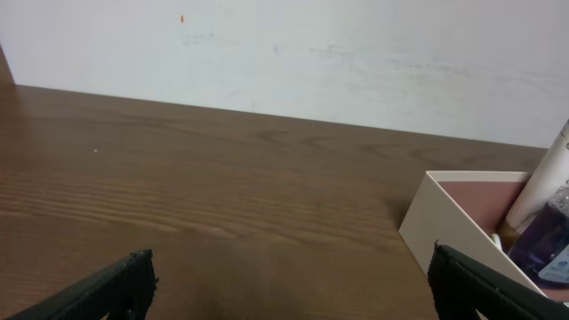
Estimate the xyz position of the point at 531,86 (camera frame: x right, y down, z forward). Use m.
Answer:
(0.492, -0.149, 0.575)

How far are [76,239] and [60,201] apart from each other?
7.4cm

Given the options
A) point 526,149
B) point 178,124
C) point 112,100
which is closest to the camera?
point 178,124

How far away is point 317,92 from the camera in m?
0.594

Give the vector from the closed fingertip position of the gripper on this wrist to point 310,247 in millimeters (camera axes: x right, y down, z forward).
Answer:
(27, 62, 224)

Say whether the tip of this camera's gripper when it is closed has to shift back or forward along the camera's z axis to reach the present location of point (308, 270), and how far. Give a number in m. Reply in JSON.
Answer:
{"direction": "forward", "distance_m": 0.198}

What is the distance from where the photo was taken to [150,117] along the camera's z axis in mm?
541

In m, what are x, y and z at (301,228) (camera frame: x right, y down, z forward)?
(0.018, 0.081, 0.343)

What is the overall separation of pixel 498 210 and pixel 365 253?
0.189m

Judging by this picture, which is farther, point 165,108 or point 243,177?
point 165,108

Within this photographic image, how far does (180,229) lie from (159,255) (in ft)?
0.124

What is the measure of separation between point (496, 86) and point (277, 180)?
0.497m

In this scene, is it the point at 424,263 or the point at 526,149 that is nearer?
the point at 424,263

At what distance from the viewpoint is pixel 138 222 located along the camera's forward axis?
0.320m

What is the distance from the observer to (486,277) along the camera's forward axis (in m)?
0.070

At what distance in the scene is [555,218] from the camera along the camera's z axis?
275mm

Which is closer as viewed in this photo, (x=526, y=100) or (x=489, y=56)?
(x=489, y=56)

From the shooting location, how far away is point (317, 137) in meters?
0.555

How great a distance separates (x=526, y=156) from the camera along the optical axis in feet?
1.951

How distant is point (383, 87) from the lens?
1.918ft

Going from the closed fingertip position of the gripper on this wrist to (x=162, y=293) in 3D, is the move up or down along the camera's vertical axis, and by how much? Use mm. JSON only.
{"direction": "down", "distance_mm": 84}

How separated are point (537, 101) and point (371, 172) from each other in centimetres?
42.4

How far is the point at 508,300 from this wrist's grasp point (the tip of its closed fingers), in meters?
0.059

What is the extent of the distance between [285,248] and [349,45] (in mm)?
408

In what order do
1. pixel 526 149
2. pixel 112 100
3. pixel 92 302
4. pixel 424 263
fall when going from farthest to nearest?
1. pixel 526 149
2. pixel 112 100
3. pixel 424 263
4. pixel 92 302

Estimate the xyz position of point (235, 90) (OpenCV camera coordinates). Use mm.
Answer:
(-107, -146, 598)

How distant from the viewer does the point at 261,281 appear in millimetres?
277
